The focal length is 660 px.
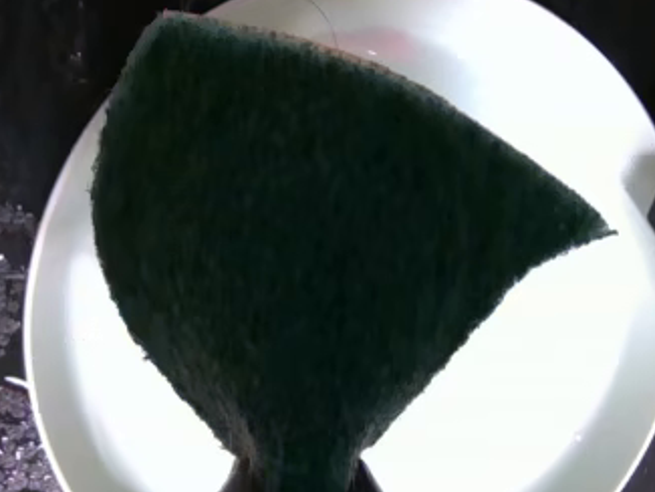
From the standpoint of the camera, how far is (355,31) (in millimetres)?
179

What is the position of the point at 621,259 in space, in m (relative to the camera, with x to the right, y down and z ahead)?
(0.092, 0.004, 0.208)

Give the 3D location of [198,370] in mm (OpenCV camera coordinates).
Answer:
(-16, 15, 81)

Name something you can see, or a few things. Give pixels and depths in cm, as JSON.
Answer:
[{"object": "dark green sponge", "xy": [317, 242], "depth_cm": 8.1}]

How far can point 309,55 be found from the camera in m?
0.086

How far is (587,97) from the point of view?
189mm

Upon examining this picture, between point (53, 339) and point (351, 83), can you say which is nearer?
point (351, 83)

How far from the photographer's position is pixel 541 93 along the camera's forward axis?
192 millimetres

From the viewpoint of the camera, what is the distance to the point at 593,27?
7.88 inches

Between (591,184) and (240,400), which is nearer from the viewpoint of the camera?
(240,400)

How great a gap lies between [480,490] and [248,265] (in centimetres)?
16.3

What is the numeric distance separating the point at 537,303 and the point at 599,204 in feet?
0.116

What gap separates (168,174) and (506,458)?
0.558 ft

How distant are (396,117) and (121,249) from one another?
39 millimetres

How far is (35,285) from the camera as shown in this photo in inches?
6.29

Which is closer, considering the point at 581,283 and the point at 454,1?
the point at 454,1

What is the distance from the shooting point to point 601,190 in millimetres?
201

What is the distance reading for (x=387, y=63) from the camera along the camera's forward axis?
0.183 metres
